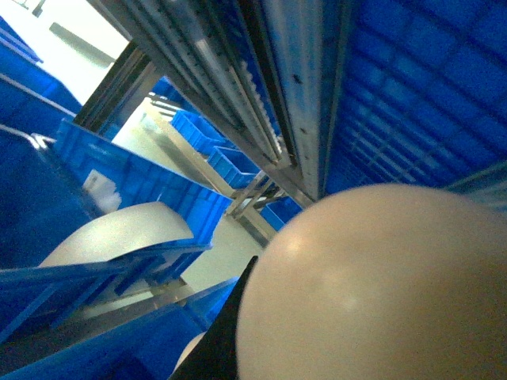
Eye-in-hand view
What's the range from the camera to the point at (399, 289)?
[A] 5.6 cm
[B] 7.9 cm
[A] 5.6 cm
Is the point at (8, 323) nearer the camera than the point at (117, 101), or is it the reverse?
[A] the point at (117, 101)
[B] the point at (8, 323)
[B] the point at (8, 323)
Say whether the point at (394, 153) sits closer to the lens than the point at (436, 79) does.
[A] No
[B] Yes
[A] No
